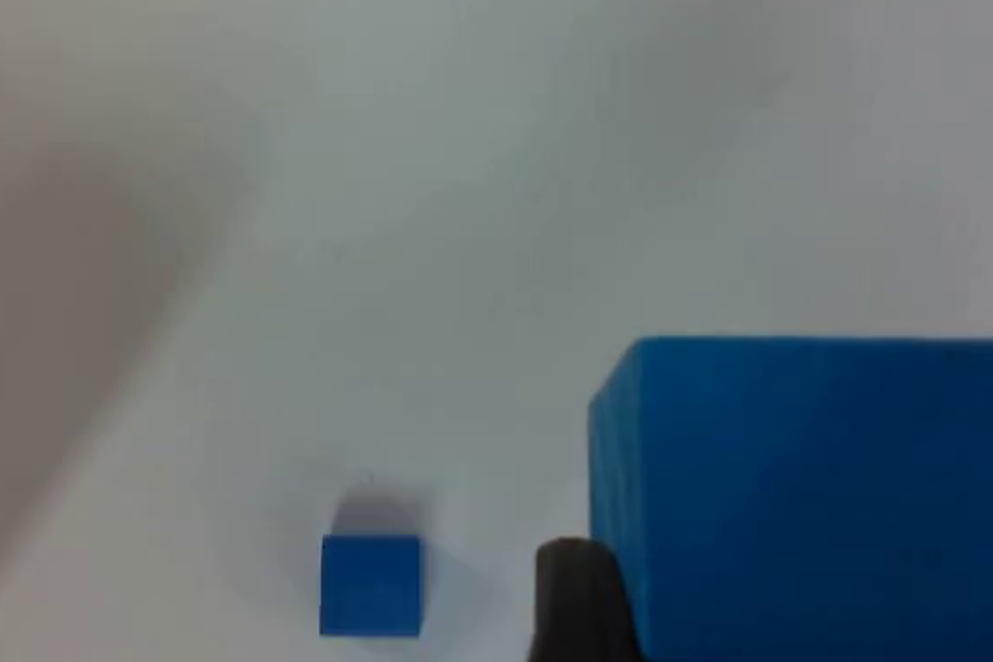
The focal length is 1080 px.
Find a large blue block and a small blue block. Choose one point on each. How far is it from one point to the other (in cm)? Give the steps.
Large blue block: at (795, 492), depth ≈ 10.1 cm
Small blue block: at (369, 572), depth ≈ 31.1 cm
Offset in the image plane ≈ 7.6 cm
Depth offset = 31.1 − 10.1 = 21.0 cm
Distance = √(offset in the image plane² + depth offset²) = √(7.6² + 21.0²) = 22.3 cm
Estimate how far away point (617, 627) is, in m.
0.093
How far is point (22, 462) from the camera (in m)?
0.348
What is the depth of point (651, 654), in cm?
9.5
